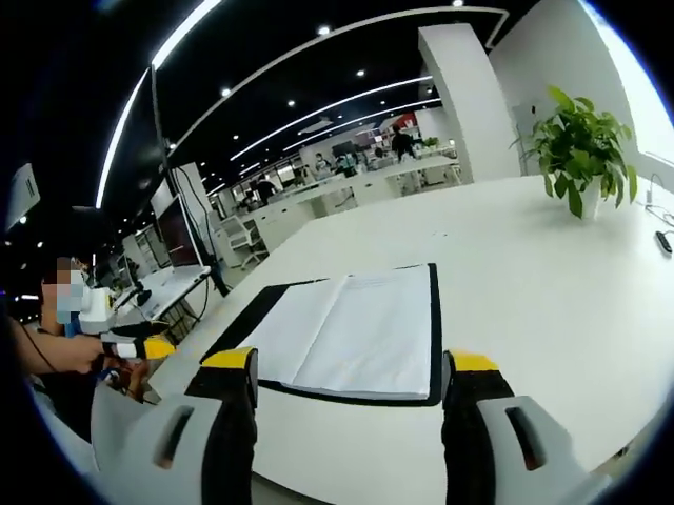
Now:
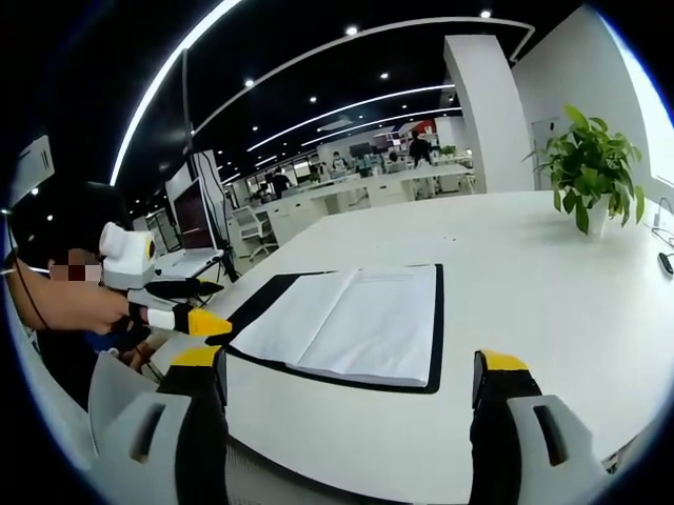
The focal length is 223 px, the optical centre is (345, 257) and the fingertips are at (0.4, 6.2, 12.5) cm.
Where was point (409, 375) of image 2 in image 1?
[408, 389]
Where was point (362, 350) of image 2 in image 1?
[359, 364]
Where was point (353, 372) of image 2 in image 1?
[349, 389]
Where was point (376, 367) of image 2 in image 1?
[374, 382]
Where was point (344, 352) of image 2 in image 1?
[340, 368]
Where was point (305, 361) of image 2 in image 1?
[300, 379]
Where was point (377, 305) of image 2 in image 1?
[371, 313]
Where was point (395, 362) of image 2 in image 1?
[394, 375]
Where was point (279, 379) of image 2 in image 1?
[275, 398]
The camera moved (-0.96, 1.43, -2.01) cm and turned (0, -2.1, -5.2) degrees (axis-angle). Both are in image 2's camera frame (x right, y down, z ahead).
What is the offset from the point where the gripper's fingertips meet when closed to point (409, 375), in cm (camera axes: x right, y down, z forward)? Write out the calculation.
Match in image 1: (408, 389)
Lens distortion: too large to triangulate
Depth by eye ≈ 23.3 cm
Right of the camera ≈ 7.7 cm
Down from the camera ≈ 14.3 cm
From the fingertips = (right, down, depth) − fingertips = (7.7, 14.3, 23.3) − (0.4, 6.2, 12.5) = (7.3, 8.1, 10.8) cm
Would the fingertips close on that exact spot? no
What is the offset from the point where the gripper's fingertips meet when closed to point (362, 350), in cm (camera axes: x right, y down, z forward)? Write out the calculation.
Match in image 1: (359, 364)
Lens distortion: too large to triangulate
Depth by eye ≈ 29.6 cm
Right of the camera ≈ 2.4 cm
Down from the camera ≈ 13.4 cm
From the fingertips = (right, down, depth) − fingertips = (2.4, 13.4, 29.6) − (0.4, 6.2, 12.5) = (2.0, 7.2, 17.1) cm
Would the fingertips close on that exact spot? no
